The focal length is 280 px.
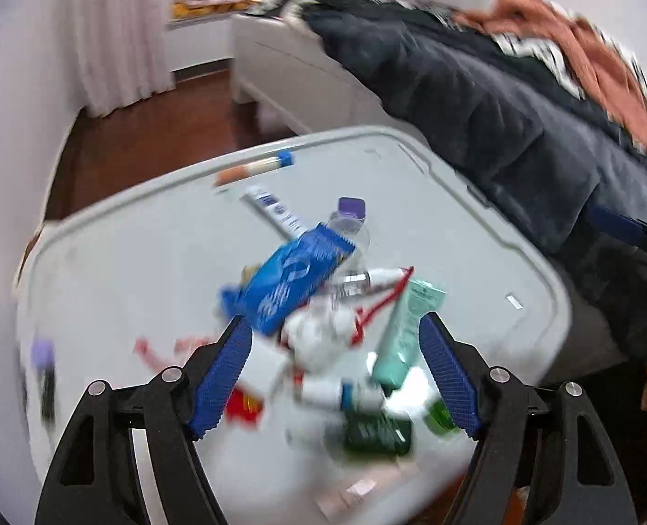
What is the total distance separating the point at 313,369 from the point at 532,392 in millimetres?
163

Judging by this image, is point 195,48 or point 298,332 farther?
point 195,48

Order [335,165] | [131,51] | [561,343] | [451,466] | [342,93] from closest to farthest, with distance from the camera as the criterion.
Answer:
1. [451,466]
2. [561,343]
3. [335,165]
4. [342,93]
5. [131,51]

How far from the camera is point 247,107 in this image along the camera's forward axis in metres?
1.232

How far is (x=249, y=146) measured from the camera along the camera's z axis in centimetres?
104.9

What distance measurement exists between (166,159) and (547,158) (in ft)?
3.967

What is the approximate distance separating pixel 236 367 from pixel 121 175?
47.43 inches

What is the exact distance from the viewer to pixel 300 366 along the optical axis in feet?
0.653

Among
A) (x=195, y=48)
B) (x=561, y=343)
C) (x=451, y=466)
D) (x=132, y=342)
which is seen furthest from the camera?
(x=195, y=48)

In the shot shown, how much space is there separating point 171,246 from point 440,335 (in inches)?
10.93

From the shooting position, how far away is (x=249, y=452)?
17.4 cm

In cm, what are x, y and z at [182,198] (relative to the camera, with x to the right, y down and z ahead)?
(-17.7, -7.8, 31.5)

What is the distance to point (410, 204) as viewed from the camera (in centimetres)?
34.8

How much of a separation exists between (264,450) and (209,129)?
1.284 meters

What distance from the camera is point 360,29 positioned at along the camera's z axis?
0.449 m

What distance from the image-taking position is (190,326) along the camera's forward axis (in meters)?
0.229

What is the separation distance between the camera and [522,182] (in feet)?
1.043

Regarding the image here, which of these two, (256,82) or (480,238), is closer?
(480,238)

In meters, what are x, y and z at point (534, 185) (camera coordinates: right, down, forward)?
(0.295, -0.105, 0.306)

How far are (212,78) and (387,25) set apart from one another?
1.519 metres

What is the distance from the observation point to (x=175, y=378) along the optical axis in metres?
0.070

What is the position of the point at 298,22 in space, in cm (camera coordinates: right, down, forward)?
(-7.5, -62.5, 54.4)
